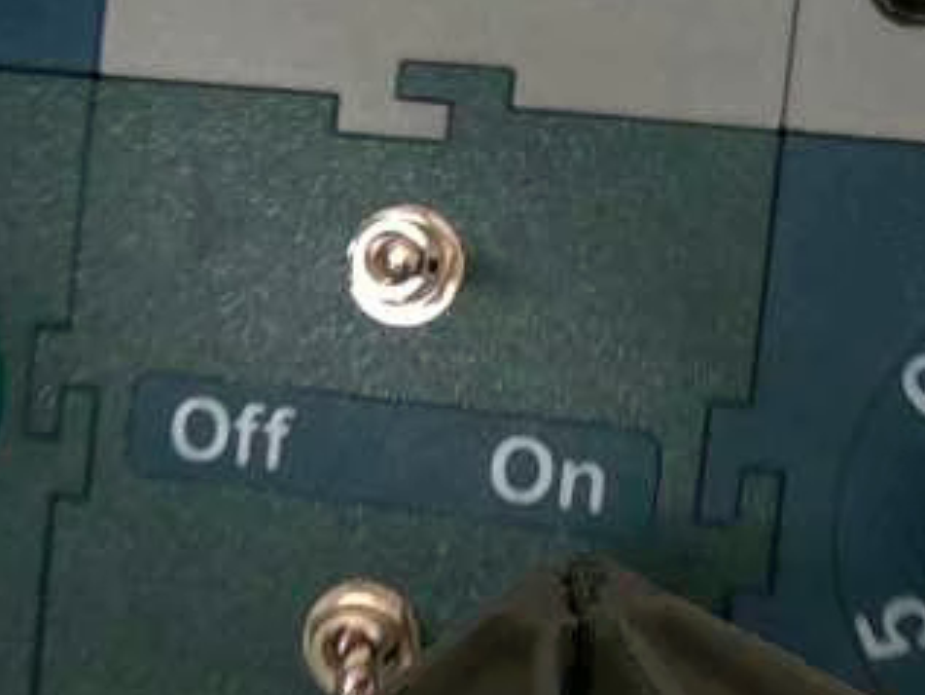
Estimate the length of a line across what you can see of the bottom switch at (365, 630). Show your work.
Actual span: about 1.8 cm
Edge pixels: (314, 682), (401, 595)
Span in the image = sqrt((401 - 314)^2 + (682 - 595)^2) = 123 px
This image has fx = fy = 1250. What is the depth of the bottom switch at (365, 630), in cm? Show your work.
Distance from the camera = focal length * actual span / span in the image = 1250 * 1.8 / 123 = 18.3 cm
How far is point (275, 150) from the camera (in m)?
0.179
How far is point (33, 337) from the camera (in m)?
0.185
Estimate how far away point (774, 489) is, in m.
0.169
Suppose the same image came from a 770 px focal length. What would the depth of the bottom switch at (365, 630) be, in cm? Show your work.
Distance from the camera = focal length * actual span / span in the image = 770 * 1.8 / 123 = 11.3 cm
